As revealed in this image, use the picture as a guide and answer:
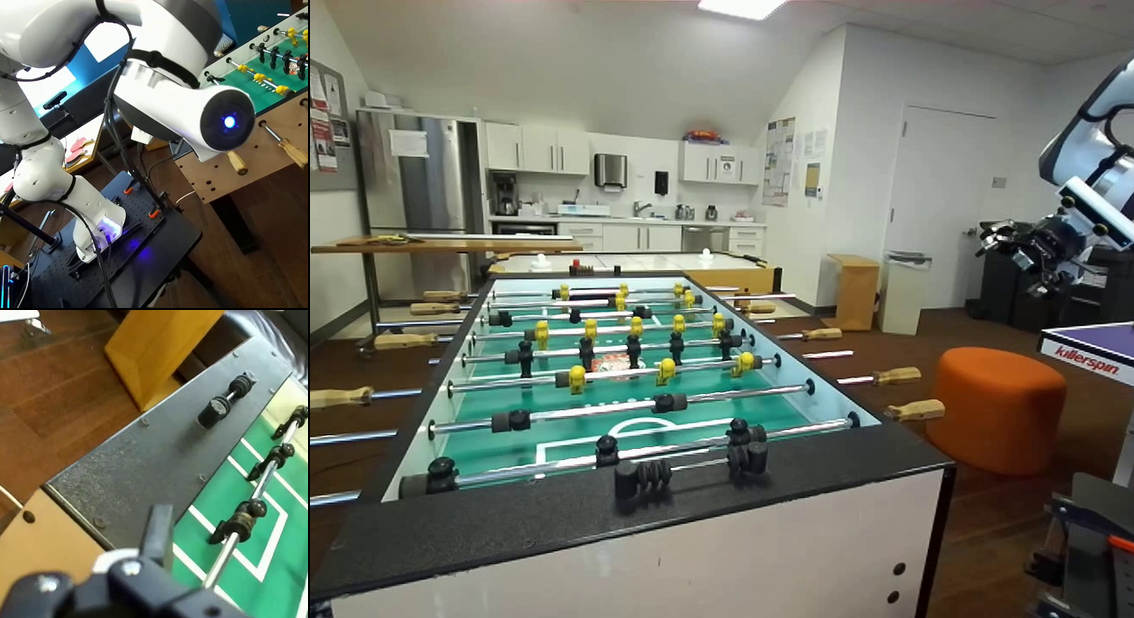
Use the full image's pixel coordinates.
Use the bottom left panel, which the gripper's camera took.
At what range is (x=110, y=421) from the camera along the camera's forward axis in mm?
2147

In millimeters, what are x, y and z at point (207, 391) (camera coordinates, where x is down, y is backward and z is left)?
(-113, -725, -85)

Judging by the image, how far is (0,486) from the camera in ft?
5.162

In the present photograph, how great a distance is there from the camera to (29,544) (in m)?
0.475

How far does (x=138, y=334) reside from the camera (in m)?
2.244

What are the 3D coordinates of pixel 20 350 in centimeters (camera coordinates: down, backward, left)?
(-47.9, -205.3, 55.3)

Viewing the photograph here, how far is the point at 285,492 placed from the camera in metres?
0.941

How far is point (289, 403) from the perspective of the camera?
40.40 inches

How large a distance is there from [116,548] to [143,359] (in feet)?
6.314

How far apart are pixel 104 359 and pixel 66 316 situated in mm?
281

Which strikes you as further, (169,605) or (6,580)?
(6,580)

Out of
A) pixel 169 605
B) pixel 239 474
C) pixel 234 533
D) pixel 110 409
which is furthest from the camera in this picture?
pixel 110 409

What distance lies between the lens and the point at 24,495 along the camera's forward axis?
1.638 meters

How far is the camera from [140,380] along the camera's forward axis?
7.624 feet

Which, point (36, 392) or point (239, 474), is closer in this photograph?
point (239, 474)

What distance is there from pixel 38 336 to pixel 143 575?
2.207 meters

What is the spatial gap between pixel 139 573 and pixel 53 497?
1.093ft
